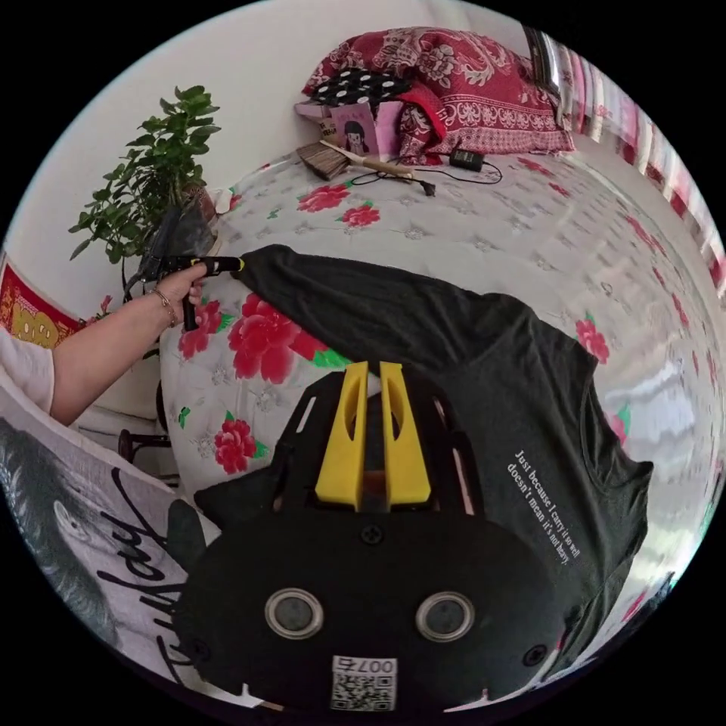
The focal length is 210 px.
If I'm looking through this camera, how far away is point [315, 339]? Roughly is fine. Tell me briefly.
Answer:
Somewhere near 31 centimeters.
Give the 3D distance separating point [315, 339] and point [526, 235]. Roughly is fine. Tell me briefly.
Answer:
Approximately 48 centimeters.
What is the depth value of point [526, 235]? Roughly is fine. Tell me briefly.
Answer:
It's roughly 31 centimeters from the lens.
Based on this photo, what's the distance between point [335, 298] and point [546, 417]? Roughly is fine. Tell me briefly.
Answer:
Around 35 centimeters.
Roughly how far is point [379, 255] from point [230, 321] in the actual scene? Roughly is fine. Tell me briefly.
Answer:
approx 31 centimeters
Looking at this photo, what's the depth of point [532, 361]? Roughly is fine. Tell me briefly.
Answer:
Approximately 23 centimeters.
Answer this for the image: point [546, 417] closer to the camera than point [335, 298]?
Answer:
Yes.
